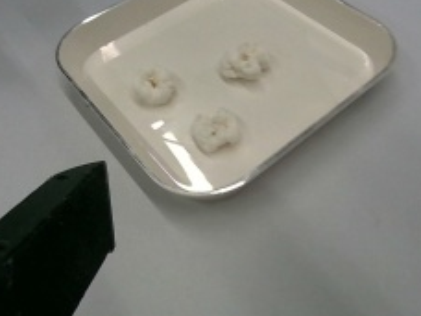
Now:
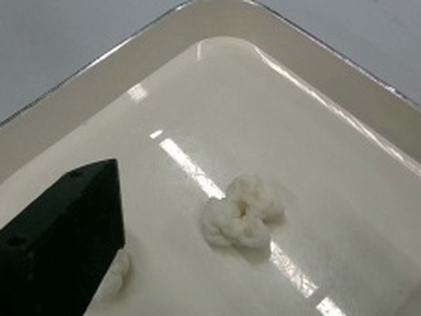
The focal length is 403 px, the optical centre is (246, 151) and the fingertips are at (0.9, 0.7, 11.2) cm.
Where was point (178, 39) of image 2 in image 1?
out of view
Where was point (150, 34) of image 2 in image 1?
out of view
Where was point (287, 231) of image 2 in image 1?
[271, 75]
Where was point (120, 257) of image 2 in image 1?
[169, 87]
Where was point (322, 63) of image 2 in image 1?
out of view
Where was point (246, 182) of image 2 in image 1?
[248, 44]
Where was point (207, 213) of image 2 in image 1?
[224, 58]
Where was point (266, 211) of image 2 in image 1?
[260, 58]
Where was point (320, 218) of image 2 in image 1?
[291, 69]
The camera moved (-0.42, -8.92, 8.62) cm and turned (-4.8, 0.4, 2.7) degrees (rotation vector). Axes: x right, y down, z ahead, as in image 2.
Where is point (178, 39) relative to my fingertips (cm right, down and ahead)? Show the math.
In image 1: out of view, so can't triangulate
Depth ≈ 18.0 cm
Right of the camera = (x - centre x) · depth / focal length = (178 - 246) · 18.0 / 403 = -3.0 cm
Down from the camera = (y - centre y) · depth / focal length = (39 - 151) · 18.0 / 403 = -5.0 cm
From the fingertips = (right, down, depth) - fingertips = (-3.0, -5.0, 18.0) - (0.9, 0.7, 11.2) = (-3.9, -5.7, 6.8) cm
Would closing now pinch that exact spot? no
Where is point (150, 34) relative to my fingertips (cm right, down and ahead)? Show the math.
In image 1: out of view, so can't triangulate
Depth ≈ 17.0 cm
Right of the camera = (x - centre x) · depth / focal length = (150 - 246) · 17.0 / 403 = -4.0 cm
Down from the camera = (y - centre y) · depth / focal length = (34 - 151) · 17.0 / 403 = -4.9 cm
From the fingertips = (right, down, depth) - fingertips = (-4.0, -4.9, 17.0) - (0.9, 0.7, 11.2) = (-4.9, -5.6, 5.8) cm
Would closing now pinch that exact spot? no
